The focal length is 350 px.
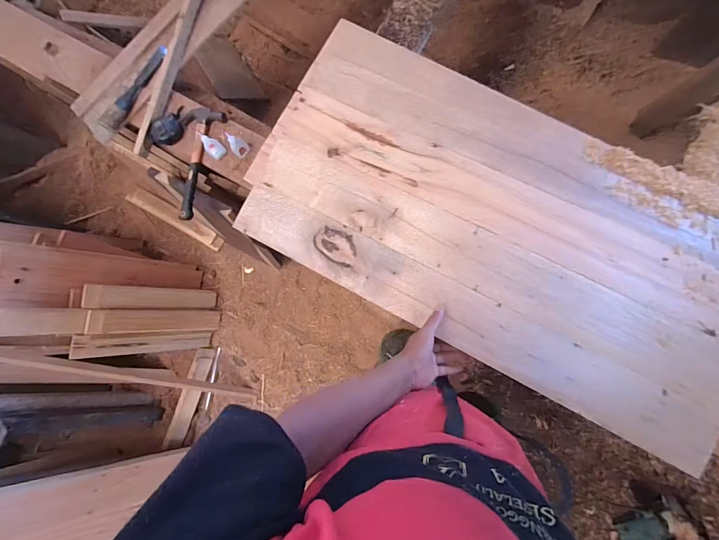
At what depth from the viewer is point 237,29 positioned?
1.545m

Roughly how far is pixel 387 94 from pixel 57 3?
5.226ft

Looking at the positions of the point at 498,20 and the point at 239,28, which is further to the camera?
the point at 239,28

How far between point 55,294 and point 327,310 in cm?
100.0

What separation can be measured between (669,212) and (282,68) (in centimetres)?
147.8

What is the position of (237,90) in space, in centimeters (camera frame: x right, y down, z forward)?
(-47.0, -69.3, 136.4)

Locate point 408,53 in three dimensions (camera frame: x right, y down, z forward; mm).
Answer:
(103, -447, 715)

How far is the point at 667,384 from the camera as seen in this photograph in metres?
0.571

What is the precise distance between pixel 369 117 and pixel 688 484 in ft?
5.274

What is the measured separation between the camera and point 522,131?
0.657 metres

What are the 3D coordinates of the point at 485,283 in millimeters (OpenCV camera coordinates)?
(228, 25, 627)

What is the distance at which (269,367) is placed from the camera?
1.580 meters

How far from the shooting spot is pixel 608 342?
0.592 metres

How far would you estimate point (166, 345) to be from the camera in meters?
1.583

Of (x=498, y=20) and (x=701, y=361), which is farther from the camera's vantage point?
(x=498, y=20)

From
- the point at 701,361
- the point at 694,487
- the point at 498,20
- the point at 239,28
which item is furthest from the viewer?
the point at 239,28

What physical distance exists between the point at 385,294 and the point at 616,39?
4.531ft

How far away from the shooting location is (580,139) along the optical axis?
64.3 cm

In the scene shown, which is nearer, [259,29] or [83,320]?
[83,320]

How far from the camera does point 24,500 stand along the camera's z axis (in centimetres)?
128.9

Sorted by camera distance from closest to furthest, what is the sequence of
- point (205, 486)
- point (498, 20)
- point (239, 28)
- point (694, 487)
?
point (205, 486), point (694, 487), point (498, 20), point (239, 28)

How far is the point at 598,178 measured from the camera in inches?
24.22

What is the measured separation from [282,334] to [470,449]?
1.318 meters
